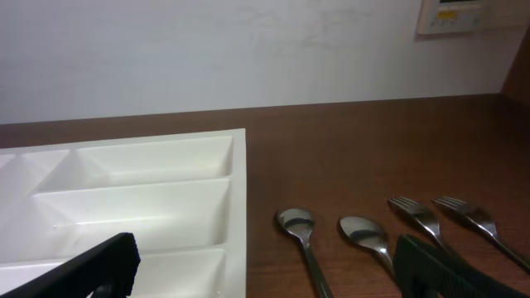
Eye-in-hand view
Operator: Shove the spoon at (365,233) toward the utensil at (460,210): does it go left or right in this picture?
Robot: right
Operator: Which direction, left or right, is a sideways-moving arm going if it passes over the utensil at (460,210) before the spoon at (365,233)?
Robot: left
